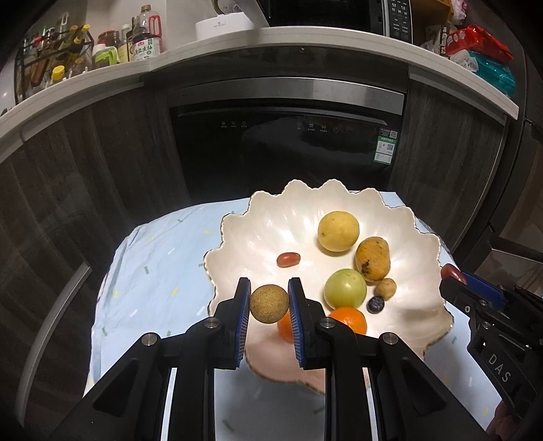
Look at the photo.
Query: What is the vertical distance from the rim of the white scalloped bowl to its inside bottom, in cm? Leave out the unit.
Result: 6.0
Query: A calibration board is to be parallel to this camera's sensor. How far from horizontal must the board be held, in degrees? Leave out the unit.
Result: 50
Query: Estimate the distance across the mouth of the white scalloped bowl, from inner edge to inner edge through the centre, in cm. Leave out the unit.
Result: 25.9
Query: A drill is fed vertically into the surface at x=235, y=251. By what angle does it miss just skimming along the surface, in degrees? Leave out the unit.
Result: 37
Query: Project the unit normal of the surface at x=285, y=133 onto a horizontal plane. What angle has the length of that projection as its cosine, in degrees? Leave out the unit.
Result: 2
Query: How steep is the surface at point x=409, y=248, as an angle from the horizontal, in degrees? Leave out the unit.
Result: 60
